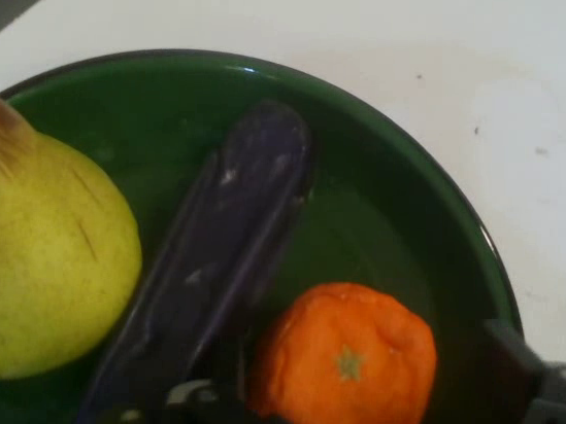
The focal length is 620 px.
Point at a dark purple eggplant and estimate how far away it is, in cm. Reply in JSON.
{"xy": [220, 254], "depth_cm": 21.0}
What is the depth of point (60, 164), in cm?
17.0
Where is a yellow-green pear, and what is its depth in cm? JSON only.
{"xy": [28, 249], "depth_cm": 15.6}
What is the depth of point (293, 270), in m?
0.24
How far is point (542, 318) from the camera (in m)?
0.25
